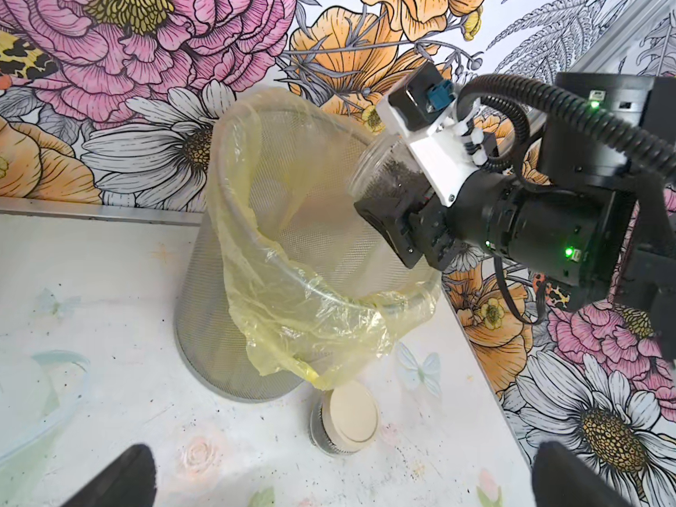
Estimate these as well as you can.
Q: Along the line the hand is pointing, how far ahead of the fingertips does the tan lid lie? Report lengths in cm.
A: Along the gripper's pointing direction, the tan lid lies ahead of the fingertips by 29 cm.
